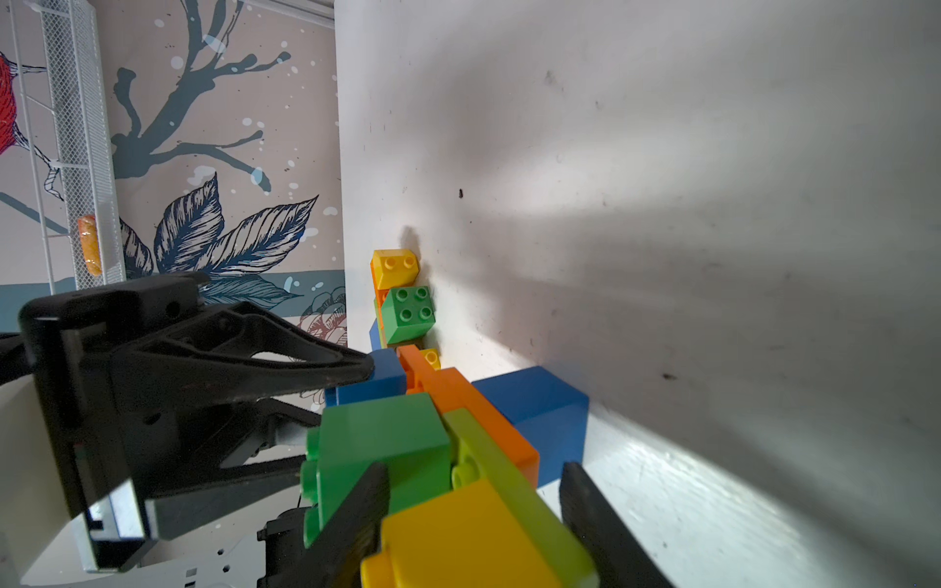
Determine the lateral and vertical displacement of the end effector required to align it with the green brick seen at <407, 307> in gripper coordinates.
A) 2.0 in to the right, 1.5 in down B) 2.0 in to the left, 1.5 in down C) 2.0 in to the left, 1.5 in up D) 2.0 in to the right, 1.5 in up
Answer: B
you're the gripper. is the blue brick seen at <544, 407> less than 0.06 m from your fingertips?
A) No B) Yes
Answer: B
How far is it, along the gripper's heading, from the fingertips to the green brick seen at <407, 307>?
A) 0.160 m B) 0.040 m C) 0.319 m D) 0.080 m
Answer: A
